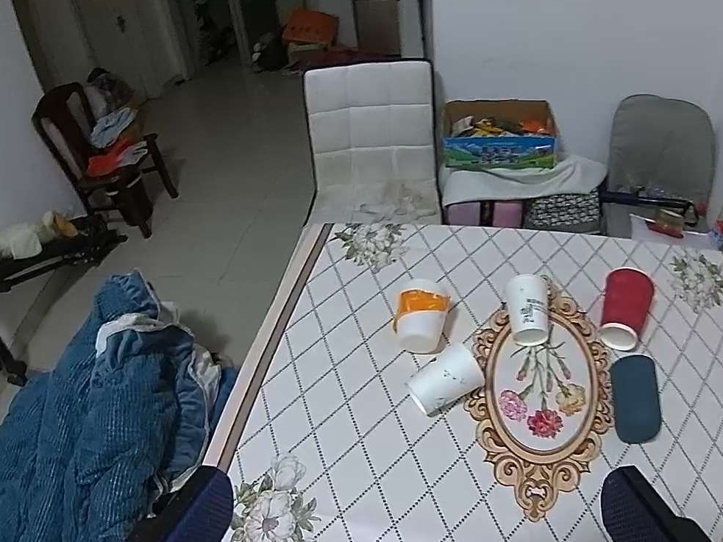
A lid slides in horizontally and hides the red cup at [629, 290] only after hiding the white cup at [454, 372]. From which side of the image does it enter: left or right? left
Which piece, right or left, would the red cup at [629, 290] land in if the picture were sliced top to bottom at a point between the white cup at [454, 372] and the red cup at [629, 290]? right
If the items were numbered upward starting from the bottom of the picture, which of the white cup at [454, 372] or the red cup at [629, 290] gets the smaller number? the white cup
